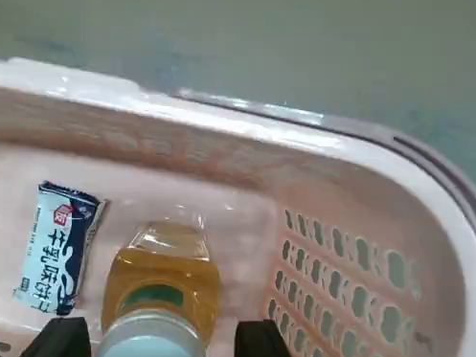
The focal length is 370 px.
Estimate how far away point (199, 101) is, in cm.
11.1
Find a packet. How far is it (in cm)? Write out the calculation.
Location: (59, 248)
Edges: (37, 309), (73, 189)
Size in pixels = sqrt((73 - 37)**2 + (309 - 189)**2) = 125 px
Physical size ~ 8.9 cm
Depth = focal length * physical size / size in pixels = 370 * 8.9 / 125 = 26.3 cm
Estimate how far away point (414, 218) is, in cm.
12.0
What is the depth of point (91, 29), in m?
0.262
